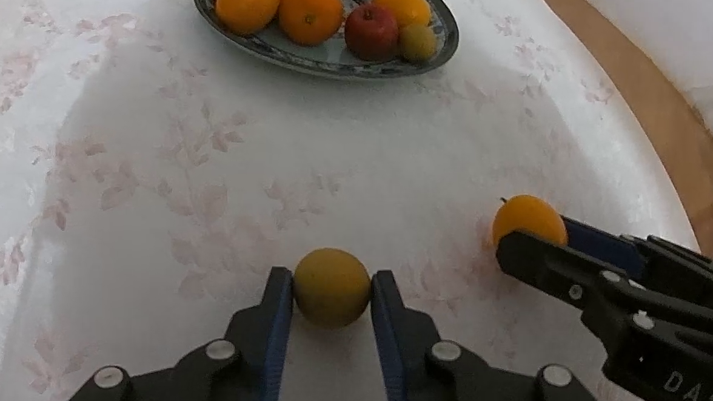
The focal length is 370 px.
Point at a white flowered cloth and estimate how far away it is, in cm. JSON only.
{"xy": [92, 178], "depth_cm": 13.7}
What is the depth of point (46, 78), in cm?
15.9
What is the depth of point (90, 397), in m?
0.06
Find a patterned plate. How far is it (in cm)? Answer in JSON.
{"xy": [334, 60], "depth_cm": 19.8}
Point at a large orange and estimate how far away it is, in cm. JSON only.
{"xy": [311, 8], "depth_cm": 17.6}
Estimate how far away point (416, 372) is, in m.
0.07
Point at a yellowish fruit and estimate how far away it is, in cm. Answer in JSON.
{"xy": [331, 283], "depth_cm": 11.2}
